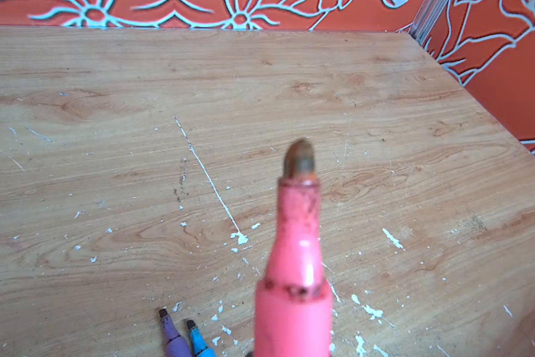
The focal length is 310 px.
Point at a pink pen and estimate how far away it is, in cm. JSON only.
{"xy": [293, 294], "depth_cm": 5.6}
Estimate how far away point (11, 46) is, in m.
0.385
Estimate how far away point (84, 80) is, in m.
0.385
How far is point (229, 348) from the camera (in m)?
0.253
